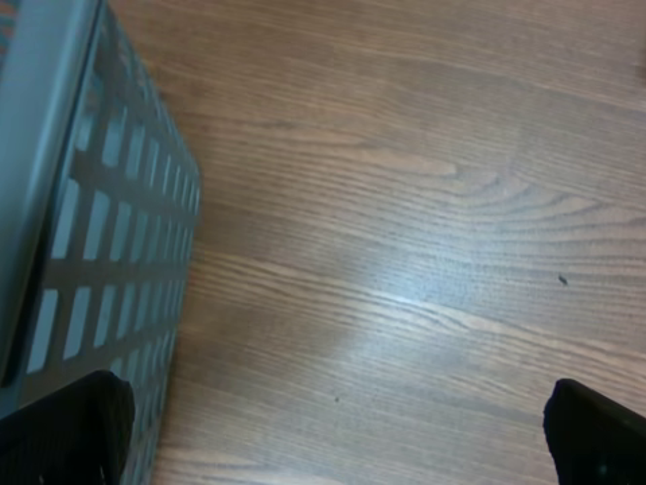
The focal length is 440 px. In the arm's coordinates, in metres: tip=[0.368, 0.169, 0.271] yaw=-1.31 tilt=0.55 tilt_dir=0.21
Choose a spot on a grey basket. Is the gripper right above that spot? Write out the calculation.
Grey basket: at (51, 174)
Going straight down, the gripper lands at: (323, 315)
Error right in the picture ≈ -0.069 m
Error up in the picture ≈ 0.052 m
Picture right, in the arm's axes = (cos(yaw), sin(yaw)) = (cos(-1.31), sin(-1.31)) = (0.258, -0.966)
Picture up, in the arm's axes = (-sin(yaw), cos(yaw)) = (0.966, 0.258)
Move = error right × picture right + error up × picture up = -0.069 × (0.258, -0.966) + 0.052 × (0.966, 0.258) = (0.032, 0.080) m
New position = tip + move = (0.368, 0.169) + (0.032, 0.080) = (0.400, 0.249) m
Length of the move = √(0.032² + 0.080²) = 0.086 m
Lined up (within 0.02 m)? 0.086 ≥ 0.02, so no
